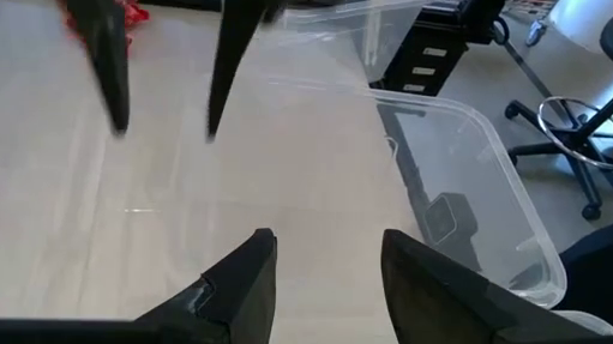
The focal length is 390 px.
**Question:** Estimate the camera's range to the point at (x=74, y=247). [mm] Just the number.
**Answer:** 343

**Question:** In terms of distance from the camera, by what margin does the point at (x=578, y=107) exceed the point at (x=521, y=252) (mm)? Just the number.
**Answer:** 1950

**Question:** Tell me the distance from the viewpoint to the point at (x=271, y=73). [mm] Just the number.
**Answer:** 570

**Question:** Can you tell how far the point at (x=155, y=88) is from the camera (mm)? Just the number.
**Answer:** 497

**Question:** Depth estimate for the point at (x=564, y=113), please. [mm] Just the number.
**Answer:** 2257

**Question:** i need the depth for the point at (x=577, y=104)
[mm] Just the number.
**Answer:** 2305

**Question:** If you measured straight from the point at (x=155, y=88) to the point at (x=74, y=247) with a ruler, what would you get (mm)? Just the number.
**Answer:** 237

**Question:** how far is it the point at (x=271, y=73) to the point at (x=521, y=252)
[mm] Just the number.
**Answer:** 391

